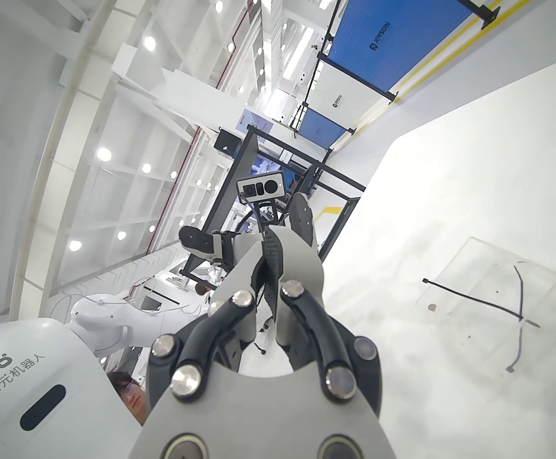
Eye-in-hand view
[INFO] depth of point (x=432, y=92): 1.82 meters
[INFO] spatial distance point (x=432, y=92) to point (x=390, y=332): 2.46 meters
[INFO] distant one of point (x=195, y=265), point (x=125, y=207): point (x=125, y=207)
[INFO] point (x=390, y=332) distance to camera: 0.30 meters
